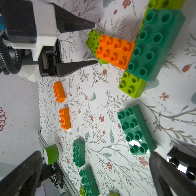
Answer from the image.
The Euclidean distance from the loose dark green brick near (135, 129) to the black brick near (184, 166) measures 6.2 centimeters.
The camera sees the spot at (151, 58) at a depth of 11.4 centimeters.
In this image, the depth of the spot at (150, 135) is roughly 16.3 centimeters.
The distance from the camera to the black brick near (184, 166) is 12.3 centimeters.
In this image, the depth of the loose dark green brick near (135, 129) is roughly 16.3 centimeters.
